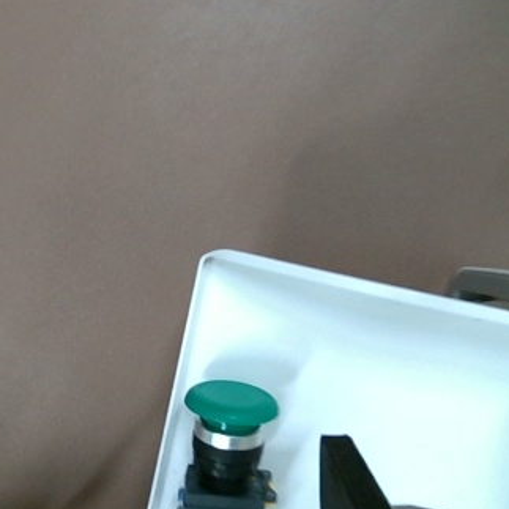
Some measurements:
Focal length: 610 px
**Question:** Measure how far the green-capped button is from the gripper's fingertips. Measure in mm. Just the number.
**Answer:** 83

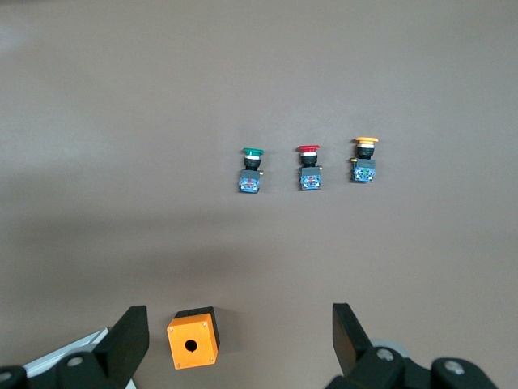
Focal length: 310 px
**Question:** Measure how far the orange box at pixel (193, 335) is from the gripper's fingertips. Measure in mm. Just the number.
**Answer:** 424

